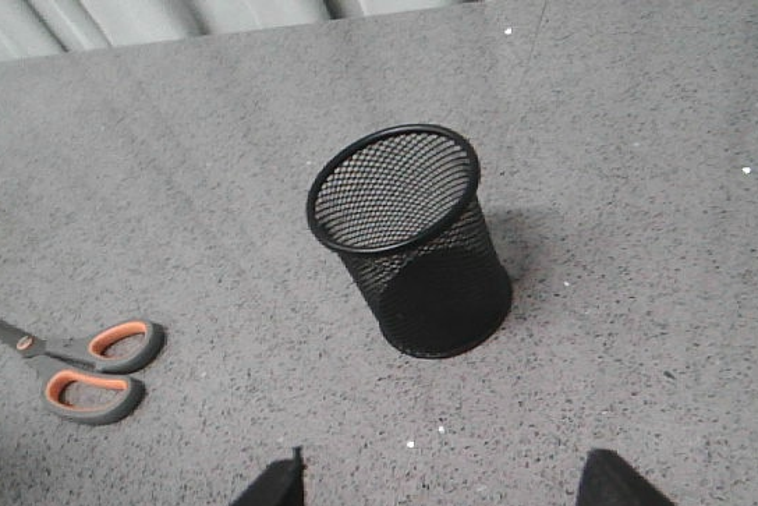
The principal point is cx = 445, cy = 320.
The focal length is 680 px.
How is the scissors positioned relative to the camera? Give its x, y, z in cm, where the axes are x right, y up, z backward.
-23.3, -3.2, -45.5
